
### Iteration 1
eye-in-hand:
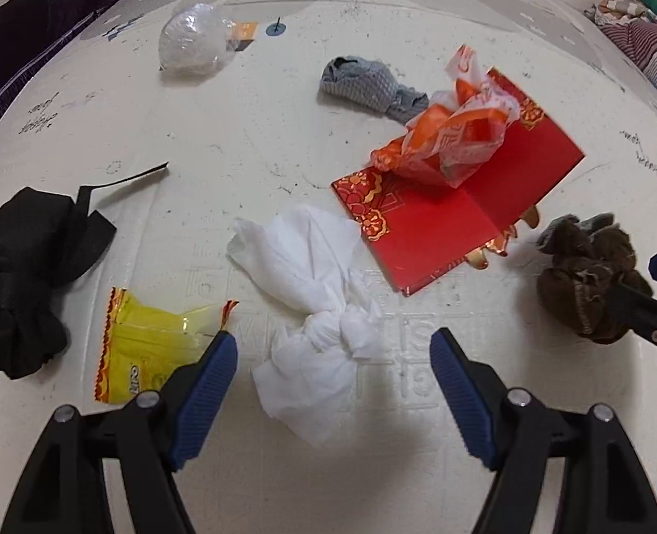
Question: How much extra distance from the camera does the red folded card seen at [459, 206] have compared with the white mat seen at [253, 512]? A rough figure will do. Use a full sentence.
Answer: Seen from the camera, the red folded card seen at [459, 206] lies further off than the white mat seen at [253, 512] by about 7 cm.

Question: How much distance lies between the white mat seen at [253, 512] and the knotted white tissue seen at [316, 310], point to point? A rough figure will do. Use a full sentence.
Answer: The 3D distance between the white mat seen at [253, 512] and the knotted white tissue seen at [316, 310] comes to 11 cm.

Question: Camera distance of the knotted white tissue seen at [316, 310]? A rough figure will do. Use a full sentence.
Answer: From the lens, the knotted white tissue seen at [316, 310] is about 15 cm away.

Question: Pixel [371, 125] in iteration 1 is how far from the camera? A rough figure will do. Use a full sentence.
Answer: The camera is separated from pixel [371, 125] in iteration 1 by 22 cm.


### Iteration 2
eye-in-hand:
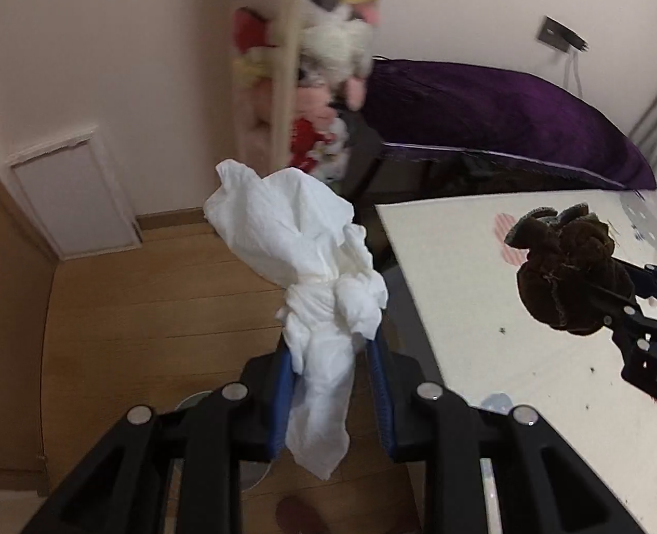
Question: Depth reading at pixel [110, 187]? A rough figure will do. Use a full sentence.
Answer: Relative to the camera, pixel [110, 187] sits at a depth of 78 cm.


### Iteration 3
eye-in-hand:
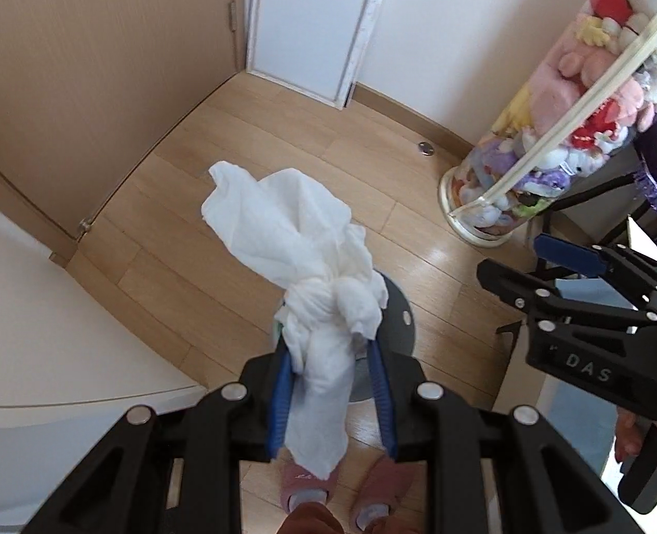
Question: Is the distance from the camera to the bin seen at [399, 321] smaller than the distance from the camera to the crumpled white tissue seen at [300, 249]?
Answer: no

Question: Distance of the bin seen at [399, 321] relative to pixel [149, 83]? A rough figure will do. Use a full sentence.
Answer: The distance of pixel [149, 83] from the bin seen at [399, 321] is about 82 cm.

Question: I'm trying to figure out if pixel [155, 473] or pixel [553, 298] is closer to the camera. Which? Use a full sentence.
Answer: From the camera's viewpoint, the closer of pixel [155, 473] and pixel [553, 298] is pixel [155, 473].

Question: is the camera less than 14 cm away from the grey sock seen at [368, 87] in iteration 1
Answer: no


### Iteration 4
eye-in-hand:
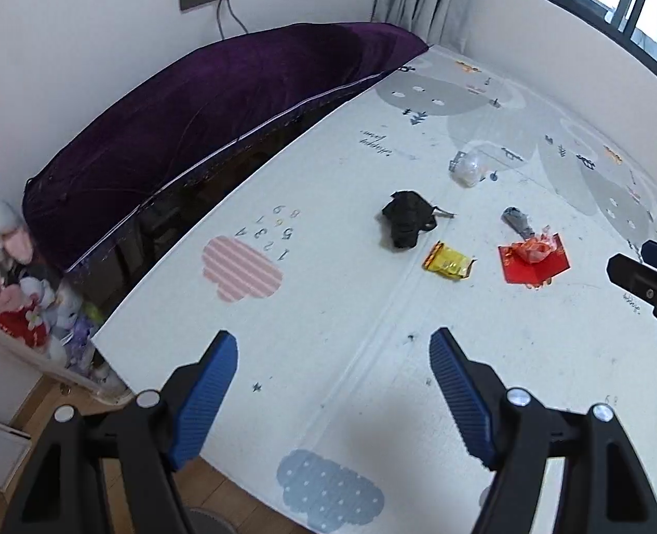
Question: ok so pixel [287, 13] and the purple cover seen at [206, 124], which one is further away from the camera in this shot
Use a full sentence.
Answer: Of pixel [287, 13] and the purple cover seen at [206, 124], the more remote from the camera is pixel [287, 13].

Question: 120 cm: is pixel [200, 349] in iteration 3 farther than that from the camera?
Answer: no


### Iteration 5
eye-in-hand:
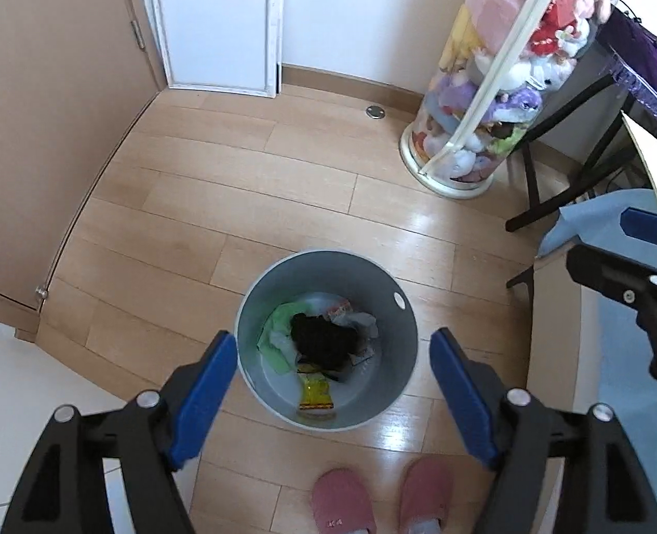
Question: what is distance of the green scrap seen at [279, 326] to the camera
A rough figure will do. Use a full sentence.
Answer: The green scrap seen at [279, 326] lies at roughly 59 cm from the camera.

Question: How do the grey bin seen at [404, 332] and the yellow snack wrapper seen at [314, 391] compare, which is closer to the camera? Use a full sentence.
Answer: Looking at the grey bin seen at [404, 332] and the yellow snack wrapper seen at [314, 391], what sits nearer the lens is the grey bin.

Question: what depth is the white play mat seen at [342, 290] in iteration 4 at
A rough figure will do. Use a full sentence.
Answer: The white play mat seen at [342, 290] in iteration 4 sits 51 cm from the camera.


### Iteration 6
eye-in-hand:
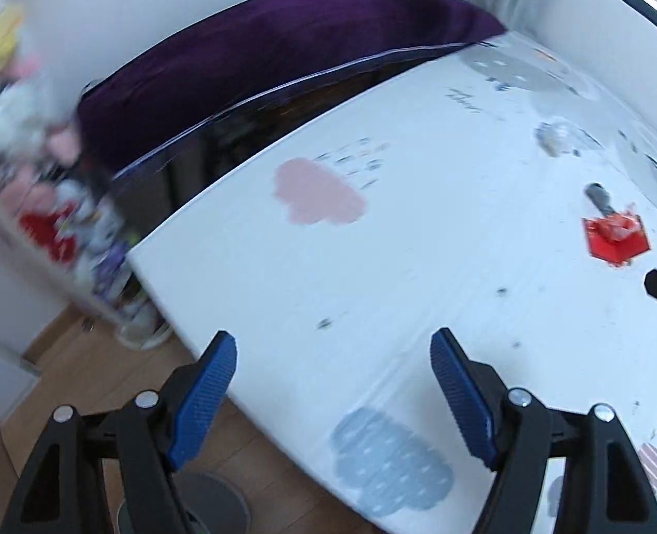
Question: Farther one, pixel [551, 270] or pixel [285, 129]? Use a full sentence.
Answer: Depth comparison of pixel [551, 270] and pixel [285, 129]: the farther is pixel [285, 129].

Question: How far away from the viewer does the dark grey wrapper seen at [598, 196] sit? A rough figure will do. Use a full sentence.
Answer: The camera is separated from the dark grey wrapper seen at [598, 196] by 47 cm.

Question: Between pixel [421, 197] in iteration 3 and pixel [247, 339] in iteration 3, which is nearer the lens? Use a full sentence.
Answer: Of the two, pixel [247, 339] in iteration 3 and pixel [421, 197] in iteration 3, the one nearest the camera is pixel [247, 339] in iteration 3.

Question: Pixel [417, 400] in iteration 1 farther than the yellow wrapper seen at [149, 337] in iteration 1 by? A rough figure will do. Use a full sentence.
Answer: The depth offset of pixel [417, 400] in iteration 1 relative to the yellow wrapper seen at [149, 337] in iteration 1 is 2 cm.

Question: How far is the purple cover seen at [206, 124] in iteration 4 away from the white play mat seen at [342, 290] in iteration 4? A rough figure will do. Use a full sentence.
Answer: Measured point to point, the purple cover seen at [206, 124] in iteration 4 and the white play mat seen at [342, 290] in iteration 4 are 42 cm apart.

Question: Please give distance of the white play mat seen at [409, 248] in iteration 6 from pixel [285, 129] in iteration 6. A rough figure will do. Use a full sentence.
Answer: A straight line from the white play mat seen at [409, 248] in iteration 6 to pixel [285, 129] in iteration 6 would be 37 cm long.

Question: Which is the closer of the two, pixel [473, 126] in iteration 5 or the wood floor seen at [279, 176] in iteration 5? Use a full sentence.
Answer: The nearer to the camera, of pixel [473, 126] in iteration 5 and the wood floor seen at [279, 176] in iteration 5, is pixel [473, 126] in iteration 5.

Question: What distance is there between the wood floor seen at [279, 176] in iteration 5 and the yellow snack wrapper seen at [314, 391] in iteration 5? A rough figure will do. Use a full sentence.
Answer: From the wood floor seen at [279, 176] in iteration 5 to the yellow snack wrapper seen at [314, 391] in iteration 5 it is 50 cm.

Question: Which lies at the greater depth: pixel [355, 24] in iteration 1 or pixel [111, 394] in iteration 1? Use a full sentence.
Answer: Of pixel [355, 24] in iteration 1 and pixel [111, 394] in iteration 1, the one sitting further away is pixel [355, 24] in iteration 1.

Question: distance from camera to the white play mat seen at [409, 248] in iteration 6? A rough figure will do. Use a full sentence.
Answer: Seen from the camera, the white play mat seen at [409, 248] in iteration 6 lies at a depth of 42 cm.

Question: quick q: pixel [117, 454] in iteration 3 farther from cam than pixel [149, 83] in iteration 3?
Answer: no

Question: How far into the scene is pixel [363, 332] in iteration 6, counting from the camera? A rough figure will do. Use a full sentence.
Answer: The estimated depth of pixel [363, 332] in iteration 6 from the camera is 37 cm.

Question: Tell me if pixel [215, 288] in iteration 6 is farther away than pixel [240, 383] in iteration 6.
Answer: yes

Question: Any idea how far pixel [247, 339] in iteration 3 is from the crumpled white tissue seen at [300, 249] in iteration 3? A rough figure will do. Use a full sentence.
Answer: In the real scene, pixel [247, 339] in iteration 3 and the crumpled white tissue seen at [300, 249] in iteration 3 are separated by 62 cm, point to point.

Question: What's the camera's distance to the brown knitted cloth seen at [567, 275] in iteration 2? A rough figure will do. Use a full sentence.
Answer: The brown knitted cloth seen at [567, 275] in iteration 2 lies at roughly 14 cm from the camera.

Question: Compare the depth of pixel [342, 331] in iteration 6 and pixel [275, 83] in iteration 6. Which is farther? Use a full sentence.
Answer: As for pixel [342, 331] in iteration 6 and pixel [275, 83] in iteration 6, the farther away is pixel [275, 83] in iteration 6.

